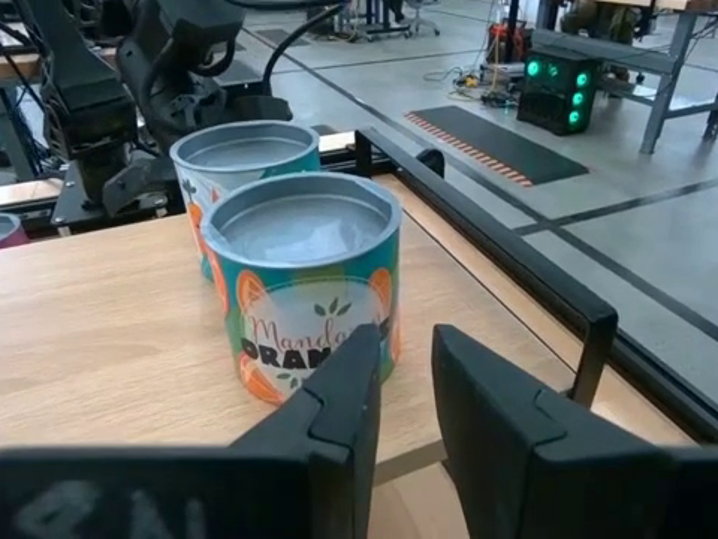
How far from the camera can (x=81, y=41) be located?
503 mm

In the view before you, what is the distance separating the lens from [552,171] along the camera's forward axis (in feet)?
9.469

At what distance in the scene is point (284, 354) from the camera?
0.139 meters

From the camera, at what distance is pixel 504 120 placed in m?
3.654

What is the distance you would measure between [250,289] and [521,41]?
4.793 metres

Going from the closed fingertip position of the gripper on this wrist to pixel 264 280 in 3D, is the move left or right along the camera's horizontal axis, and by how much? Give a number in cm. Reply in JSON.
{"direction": "left", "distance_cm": 3.6}

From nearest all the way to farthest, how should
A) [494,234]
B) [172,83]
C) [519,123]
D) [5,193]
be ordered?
[494,234]
[172,83]
[5,193]
[519,123]

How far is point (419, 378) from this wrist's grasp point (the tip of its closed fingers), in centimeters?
6.9

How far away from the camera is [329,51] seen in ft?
18.179

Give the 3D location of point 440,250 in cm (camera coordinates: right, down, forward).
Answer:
(4.0, -0.9, 24.3)

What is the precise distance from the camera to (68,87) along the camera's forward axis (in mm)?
499

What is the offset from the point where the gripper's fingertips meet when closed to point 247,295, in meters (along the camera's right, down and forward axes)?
(-0.042, -0.011, 0.023)

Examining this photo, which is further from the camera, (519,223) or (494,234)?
(519,223)

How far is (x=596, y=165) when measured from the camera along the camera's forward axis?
9.687 feet

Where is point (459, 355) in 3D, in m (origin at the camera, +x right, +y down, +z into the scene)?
(0.019, 0.016, 0.090)

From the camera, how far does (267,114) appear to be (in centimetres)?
38.0

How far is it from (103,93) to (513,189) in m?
2.478

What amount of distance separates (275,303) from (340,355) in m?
0.046

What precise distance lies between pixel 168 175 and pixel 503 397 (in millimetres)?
337

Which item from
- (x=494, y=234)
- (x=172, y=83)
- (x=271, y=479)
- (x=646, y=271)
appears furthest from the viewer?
(x=646, y=271)

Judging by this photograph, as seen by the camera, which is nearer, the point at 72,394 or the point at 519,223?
the point at 72,394

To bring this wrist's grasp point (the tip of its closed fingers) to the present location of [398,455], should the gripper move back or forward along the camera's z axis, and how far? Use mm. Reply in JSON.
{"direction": "forward", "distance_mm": 41}

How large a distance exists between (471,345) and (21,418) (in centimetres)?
15.8

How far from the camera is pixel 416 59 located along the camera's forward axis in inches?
204.31

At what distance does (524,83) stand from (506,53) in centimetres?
91.8

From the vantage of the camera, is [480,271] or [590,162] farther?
[590,162]

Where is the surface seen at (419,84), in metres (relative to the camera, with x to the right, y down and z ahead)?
(0.548, -1.665, 4.398)
